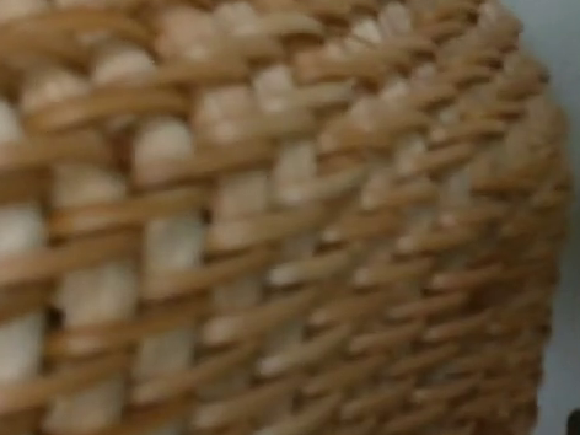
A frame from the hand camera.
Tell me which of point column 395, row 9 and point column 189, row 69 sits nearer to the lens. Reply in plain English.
Looking at point column 395, row 9 and point column 189, row 69, what sits nearer the lens is point column 189, row 69.
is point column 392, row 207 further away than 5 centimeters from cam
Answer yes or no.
yes
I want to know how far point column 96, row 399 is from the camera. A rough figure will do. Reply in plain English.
In camera coordinates, point column 96, row 399 has a depth of 9 centimeters.
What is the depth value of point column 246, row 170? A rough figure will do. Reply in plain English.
Point column 246, row 170 lies at roughly 10 centimeters from the camera.
